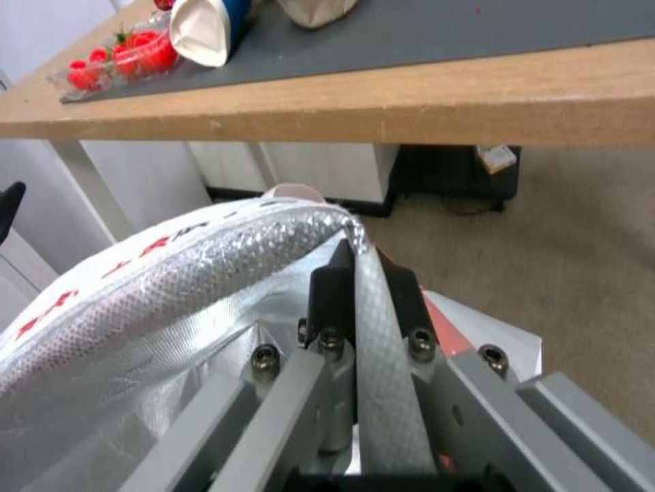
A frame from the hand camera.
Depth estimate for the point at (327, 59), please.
Approximately 26 cm
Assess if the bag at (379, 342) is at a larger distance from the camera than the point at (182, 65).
No
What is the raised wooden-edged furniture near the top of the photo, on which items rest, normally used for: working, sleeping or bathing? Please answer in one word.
Working
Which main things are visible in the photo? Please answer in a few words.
Silver-lined bag, gripper, table, red produce in clear container
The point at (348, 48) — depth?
Approximately 26 cm
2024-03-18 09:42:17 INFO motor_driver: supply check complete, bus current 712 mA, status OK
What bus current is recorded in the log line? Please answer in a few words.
712 mA
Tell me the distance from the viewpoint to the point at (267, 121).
Approximately 25 cm
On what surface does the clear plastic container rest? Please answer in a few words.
A wooden table with a grey mat
